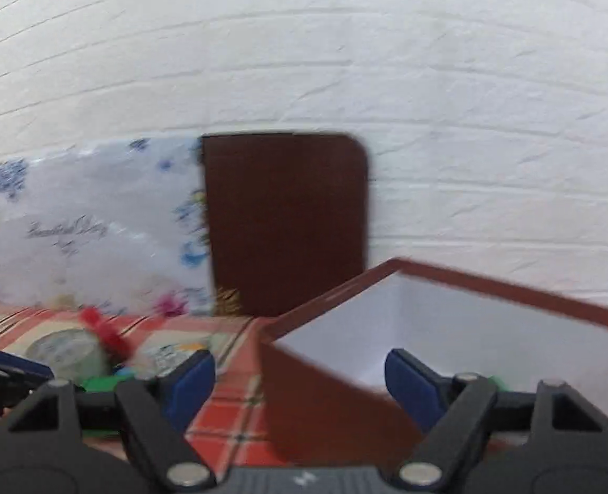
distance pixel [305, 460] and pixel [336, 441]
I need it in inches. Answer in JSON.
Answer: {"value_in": 1.9}
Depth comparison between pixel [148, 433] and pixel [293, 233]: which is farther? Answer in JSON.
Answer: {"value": "pixel [293, 233]"}
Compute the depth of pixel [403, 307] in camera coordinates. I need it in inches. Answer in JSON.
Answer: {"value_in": 14.0}
